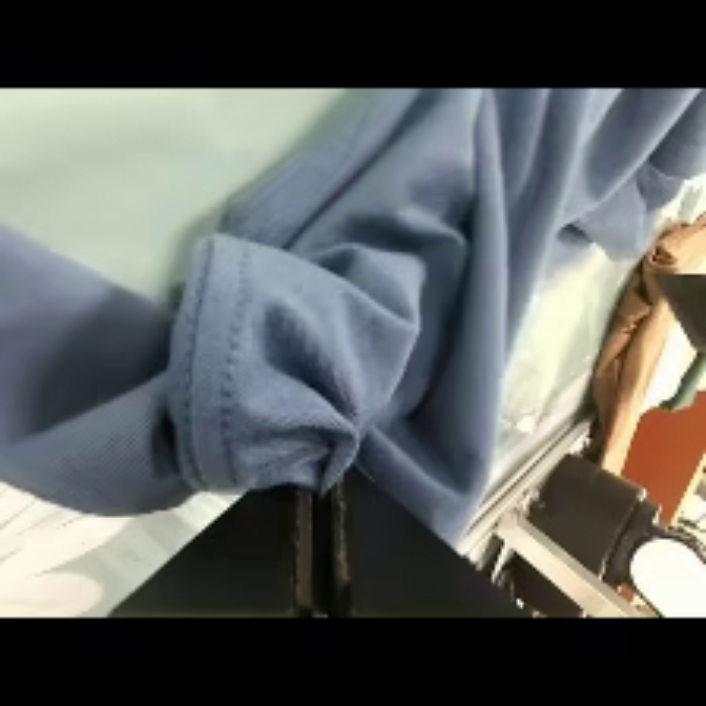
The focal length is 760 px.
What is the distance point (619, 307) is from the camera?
2.140ft

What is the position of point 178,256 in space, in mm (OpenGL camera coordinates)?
(-37, 27, -186)

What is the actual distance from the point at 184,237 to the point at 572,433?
1.875 feet

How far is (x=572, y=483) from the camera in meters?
0.628

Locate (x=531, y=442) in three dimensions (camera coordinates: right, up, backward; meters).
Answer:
(0.159, -0.061, -0.597)

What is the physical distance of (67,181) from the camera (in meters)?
0.152

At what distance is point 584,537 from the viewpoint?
0.597 m

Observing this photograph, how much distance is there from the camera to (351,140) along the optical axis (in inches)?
8.00

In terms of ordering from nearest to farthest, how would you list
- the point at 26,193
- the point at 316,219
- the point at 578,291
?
the point at 26,193 < the point at 316,219 < the point at 578,291

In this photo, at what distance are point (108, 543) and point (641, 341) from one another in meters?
0.573

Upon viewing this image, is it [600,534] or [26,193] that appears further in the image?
[600,534]

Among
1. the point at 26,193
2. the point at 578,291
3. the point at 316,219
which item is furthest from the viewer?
the point at 578,291

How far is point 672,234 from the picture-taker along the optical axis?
0.665m

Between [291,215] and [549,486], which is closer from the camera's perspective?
[291,215]

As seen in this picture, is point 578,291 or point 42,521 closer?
point 42,521

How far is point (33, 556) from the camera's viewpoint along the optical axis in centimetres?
18.8

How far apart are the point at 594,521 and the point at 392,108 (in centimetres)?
48.3

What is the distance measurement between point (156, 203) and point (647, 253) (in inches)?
22.25

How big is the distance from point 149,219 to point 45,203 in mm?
28

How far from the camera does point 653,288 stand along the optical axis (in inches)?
24.95

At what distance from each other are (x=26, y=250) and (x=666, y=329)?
65.6 cm

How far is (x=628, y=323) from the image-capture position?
65.6 cm

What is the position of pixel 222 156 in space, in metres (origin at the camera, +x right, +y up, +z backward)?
(-0.026, 0.051, -0.184)
